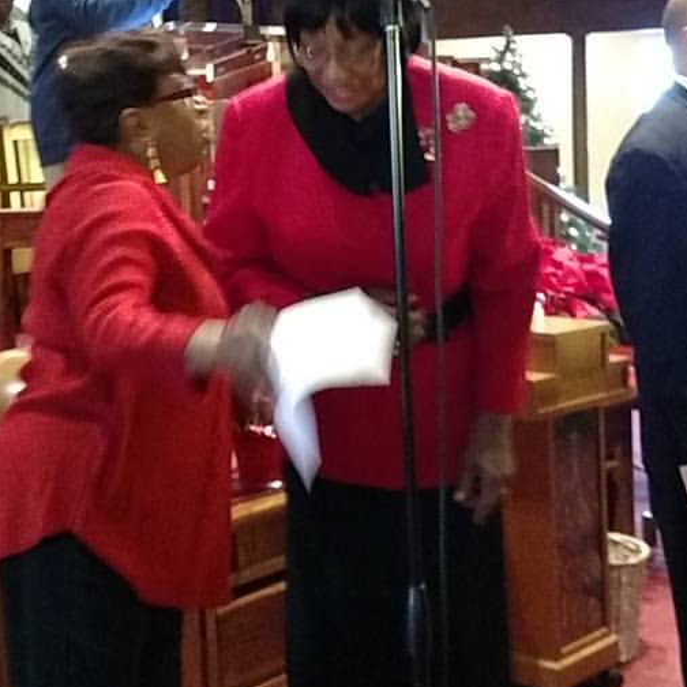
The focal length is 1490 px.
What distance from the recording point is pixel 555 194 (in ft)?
13.6

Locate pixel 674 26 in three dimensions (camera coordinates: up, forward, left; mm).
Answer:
(520, 2446, -541)

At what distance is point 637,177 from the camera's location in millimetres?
2305

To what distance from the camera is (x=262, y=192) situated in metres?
1.85

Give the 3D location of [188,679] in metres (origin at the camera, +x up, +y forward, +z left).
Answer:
(-0.55, 2.48, 0.25)

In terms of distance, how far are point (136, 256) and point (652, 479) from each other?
4.26 ft

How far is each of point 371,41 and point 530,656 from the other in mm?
1487

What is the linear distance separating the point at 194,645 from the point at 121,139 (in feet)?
3.94

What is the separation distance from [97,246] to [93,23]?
5.02 feet

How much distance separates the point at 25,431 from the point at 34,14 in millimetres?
1697

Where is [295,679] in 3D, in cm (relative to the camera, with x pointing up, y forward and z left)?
(-44, 201, 7)

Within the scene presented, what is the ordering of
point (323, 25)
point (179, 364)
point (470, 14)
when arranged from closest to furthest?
point (179, 364), point (323, 25), point (470, 14)

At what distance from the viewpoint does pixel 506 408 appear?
1867 millimetres

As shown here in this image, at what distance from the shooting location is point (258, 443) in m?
2.75

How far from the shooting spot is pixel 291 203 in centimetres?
182

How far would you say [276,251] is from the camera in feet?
6.13

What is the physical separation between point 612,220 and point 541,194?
2372 millimetres

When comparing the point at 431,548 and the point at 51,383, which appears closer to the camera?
the point at 51,383

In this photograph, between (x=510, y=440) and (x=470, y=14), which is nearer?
(x=510, y=440)

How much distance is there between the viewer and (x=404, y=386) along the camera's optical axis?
4.61 ft

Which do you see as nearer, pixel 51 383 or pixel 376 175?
pixel 51 383

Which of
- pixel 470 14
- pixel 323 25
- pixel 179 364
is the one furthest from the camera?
pixel 470 14

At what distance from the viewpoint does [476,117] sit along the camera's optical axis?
1.81 m
